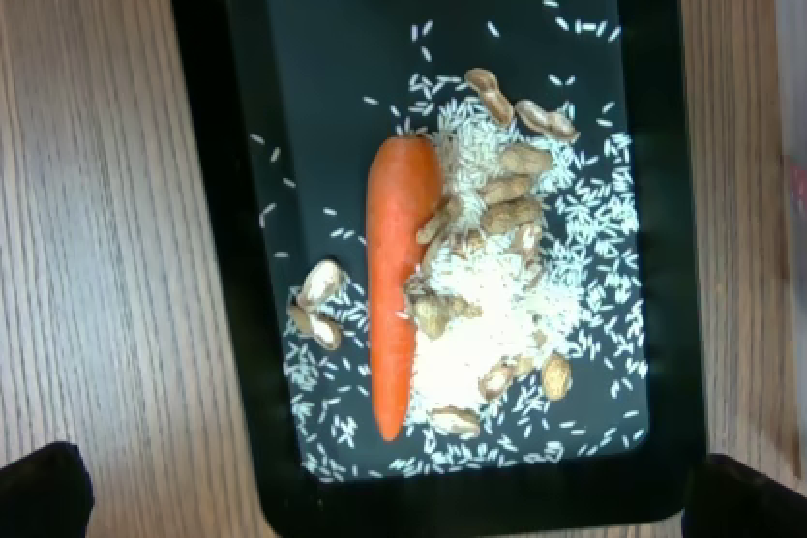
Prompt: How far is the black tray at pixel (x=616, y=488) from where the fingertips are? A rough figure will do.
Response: 24cm

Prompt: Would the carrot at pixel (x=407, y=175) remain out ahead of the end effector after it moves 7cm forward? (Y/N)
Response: Y

